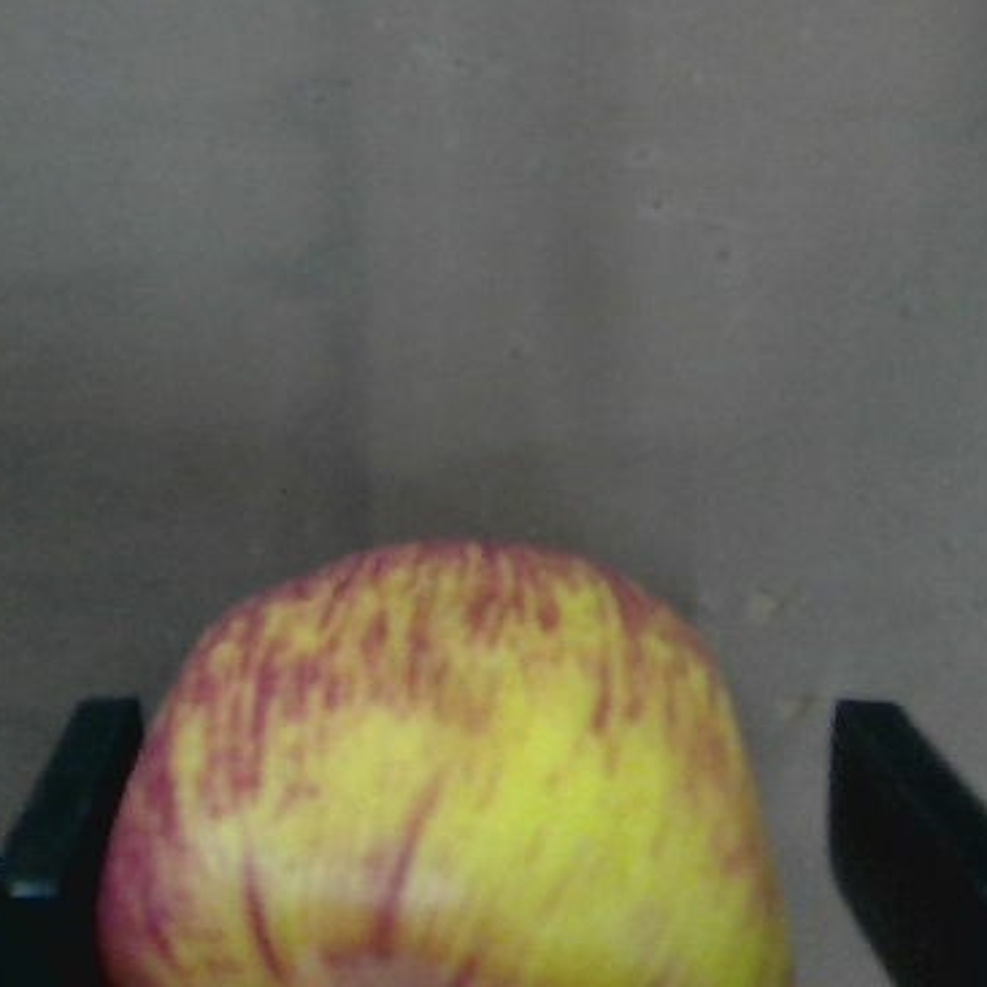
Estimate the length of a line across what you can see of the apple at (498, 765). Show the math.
Real size ≈ 5.7 cm
Edge pixels: (139, 765), (747, 765)
Size in pixels = 747 - 139 = 608 px
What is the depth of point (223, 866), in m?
0.105
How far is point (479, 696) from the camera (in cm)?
11.0
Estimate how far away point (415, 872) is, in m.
0.102
